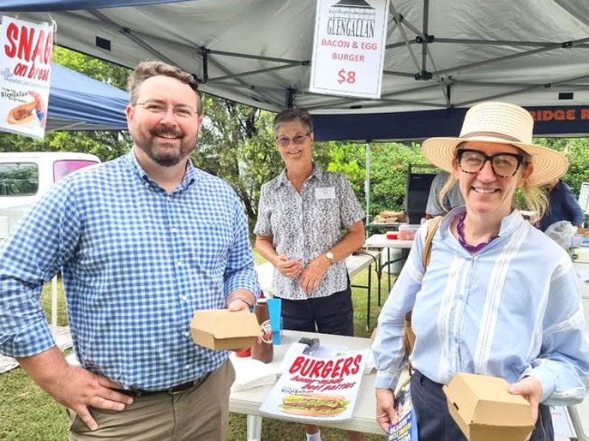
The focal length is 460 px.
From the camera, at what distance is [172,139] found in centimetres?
139

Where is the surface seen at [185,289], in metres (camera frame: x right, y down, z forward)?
(-0.32, 0.20, 1.38)

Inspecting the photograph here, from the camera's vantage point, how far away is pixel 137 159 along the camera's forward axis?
1.44m

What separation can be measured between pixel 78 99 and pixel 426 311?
14.3ft

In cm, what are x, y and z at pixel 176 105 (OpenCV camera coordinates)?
(-35, -34, 139)

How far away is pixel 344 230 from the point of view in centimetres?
281

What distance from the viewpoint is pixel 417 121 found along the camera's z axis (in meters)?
5.76

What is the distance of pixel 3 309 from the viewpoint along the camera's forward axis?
1.16 metres

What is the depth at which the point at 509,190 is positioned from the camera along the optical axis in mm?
1189

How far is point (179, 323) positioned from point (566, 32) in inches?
138

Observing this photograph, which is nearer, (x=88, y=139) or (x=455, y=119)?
(x=455, y=119)

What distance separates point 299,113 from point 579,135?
20.6 ft

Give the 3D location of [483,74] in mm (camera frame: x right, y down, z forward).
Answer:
(1885, -1458, 4555)

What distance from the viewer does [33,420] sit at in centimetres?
334

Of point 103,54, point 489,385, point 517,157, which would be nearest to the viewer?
point 489,385

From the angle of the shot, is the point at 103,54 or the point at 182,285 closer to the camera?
the point at 182,285

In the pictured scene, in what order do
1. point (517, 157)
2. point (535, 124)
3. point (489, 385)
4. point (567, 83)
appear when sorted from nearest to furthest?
point (489, 385)
point (517, 157)
point (567, 83)
point (535, 124)

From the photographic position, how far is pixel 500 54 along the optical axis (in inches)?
157

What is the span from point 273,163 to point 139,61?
823 cm

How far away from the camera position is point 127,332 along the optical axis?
1.30 metres

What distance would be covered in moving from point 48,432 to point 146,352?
98.9 inches

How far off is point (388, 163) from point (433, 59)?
7664 mm

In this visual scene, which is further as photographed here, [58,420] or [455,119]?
[455,119]
